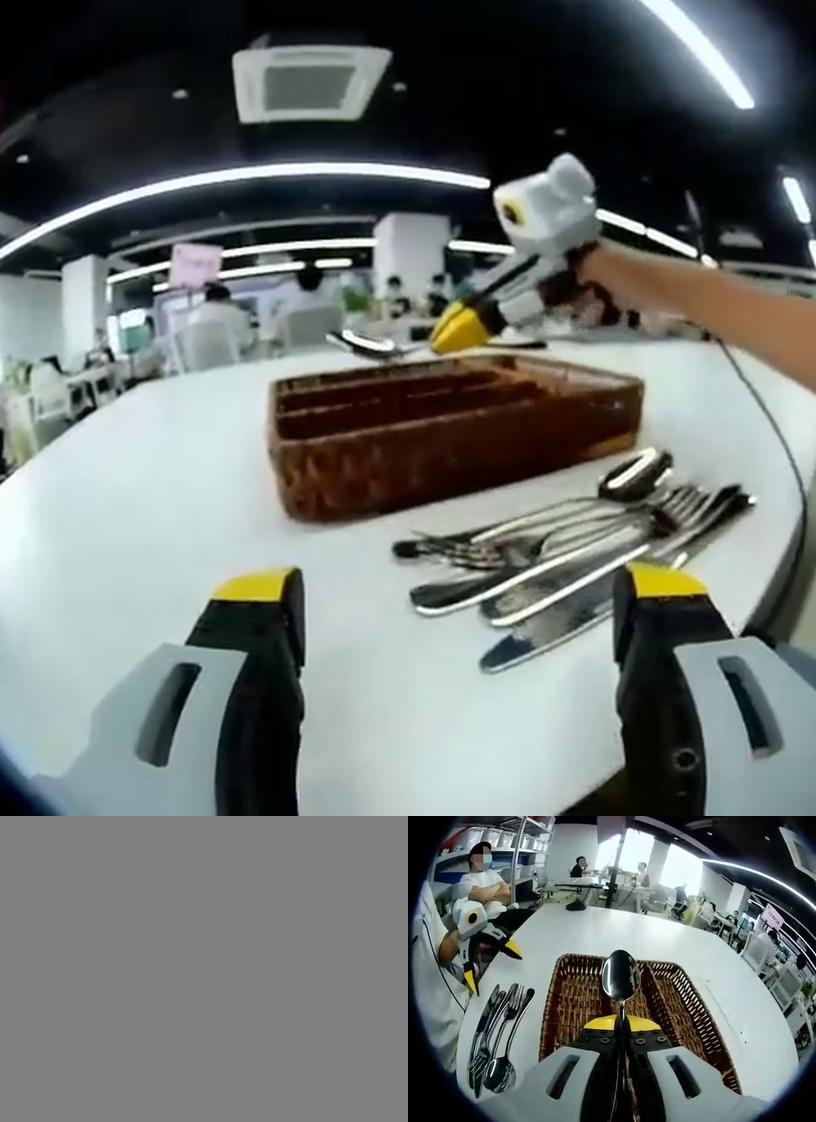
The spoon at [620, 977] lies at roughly 0.13 metres from the camera.
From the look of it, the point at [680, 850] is 2.74 metres from the camera.
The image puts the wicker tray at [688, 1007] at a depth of 0.23 metres.
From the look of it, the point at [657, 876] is 3.18 metres from the camera.
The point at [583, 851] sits 2.58 metres from the camera.
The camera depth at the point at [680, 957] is 0.43 metres.
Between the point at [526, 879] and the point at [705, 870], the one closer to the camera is the point at [526, 879].
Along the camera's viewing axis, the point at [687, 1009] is 0.23 metres out.
